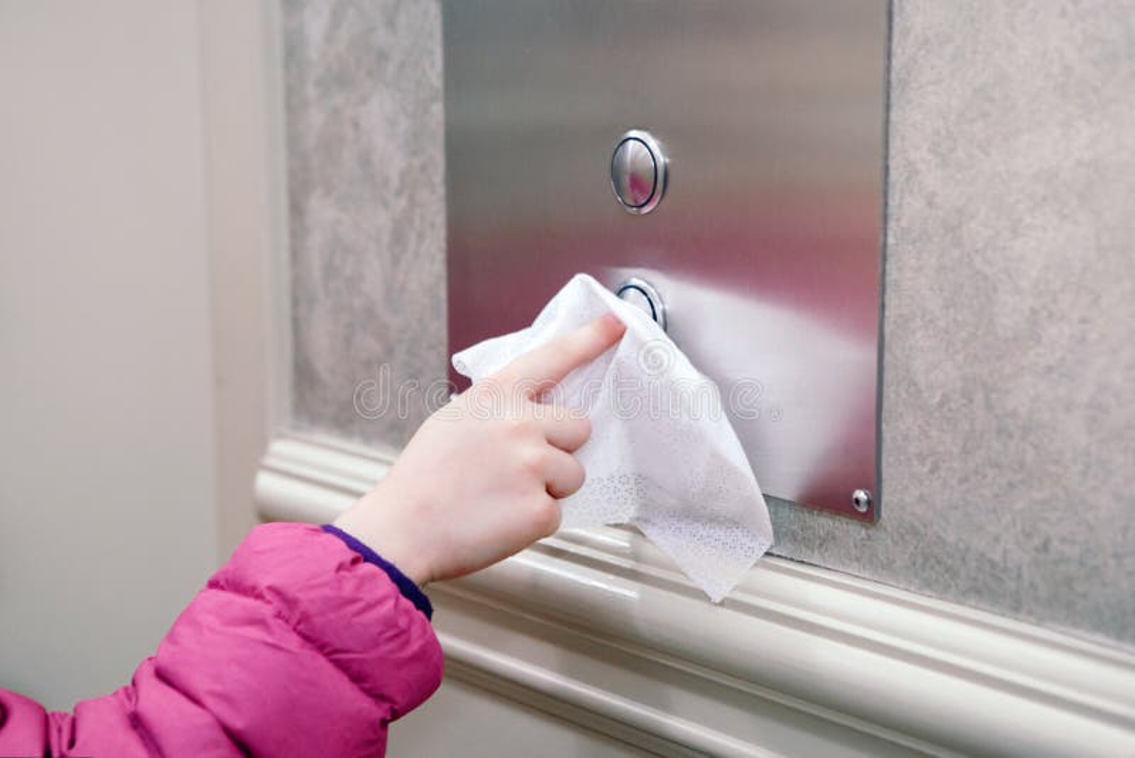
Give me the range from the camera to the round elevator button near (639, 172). 766 millimeters
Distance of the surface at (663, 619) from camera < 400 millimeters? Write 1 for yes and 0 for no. 0
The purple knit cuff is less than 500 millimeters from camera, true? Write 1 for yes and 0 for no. 0
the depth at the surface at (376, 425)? 955 millimeters
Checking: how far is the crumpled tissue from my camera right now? 749 millimeters
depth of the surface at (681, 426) 733 millimeters
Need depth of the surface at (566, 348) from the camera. 727 millimeters
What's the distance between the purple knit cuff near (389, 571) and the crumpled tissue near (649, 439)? 136 millimeters
